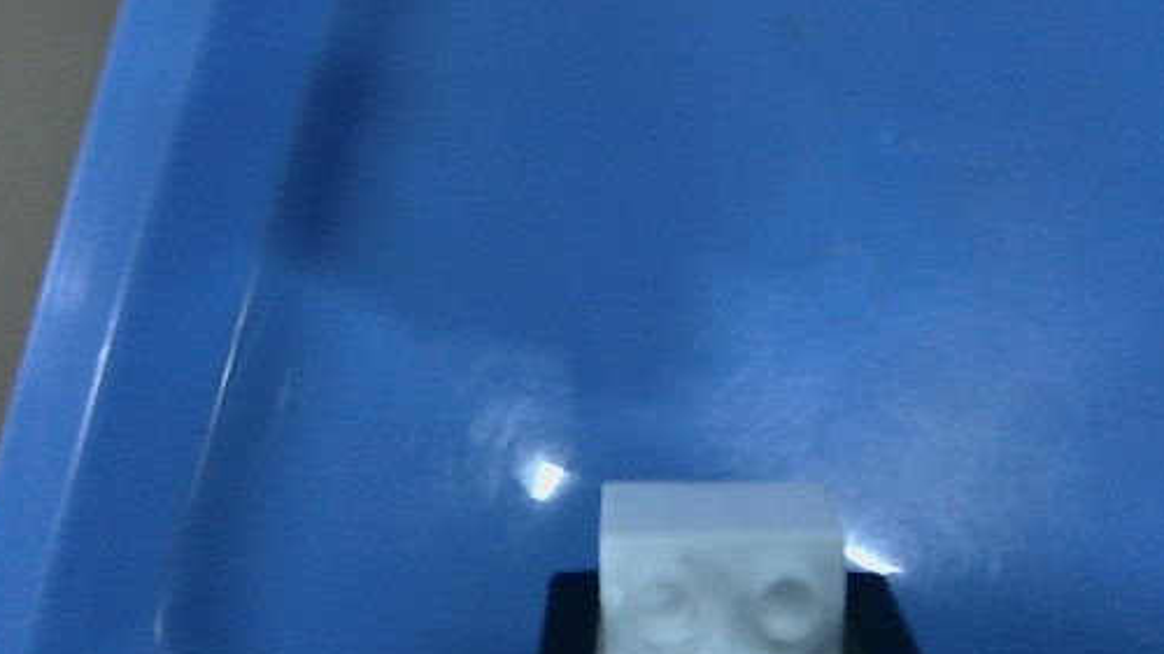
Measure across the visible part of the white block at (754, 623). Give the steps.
True size ≈ 3.2 cm
Edge pixels: (598, 622), (842, 625)
Apparent size = √((842 - 598)² + (625 - 622)²) = 244 px
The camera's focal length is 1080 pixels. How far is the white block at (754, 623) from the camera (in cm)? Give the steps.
Depth = focal length × true size / apparent size = 1080 × 3.2 / 244 = 14.2 cm
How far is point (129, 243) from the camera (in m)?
0.168
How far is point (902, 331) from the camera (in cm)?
20.7
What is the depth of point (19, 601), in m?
0.177
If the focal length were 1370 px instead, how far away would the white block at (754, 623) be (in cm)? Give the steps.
Depth = focal length × true size / apparent size = 1370 × 3.2 / 244 = 18.0 cm
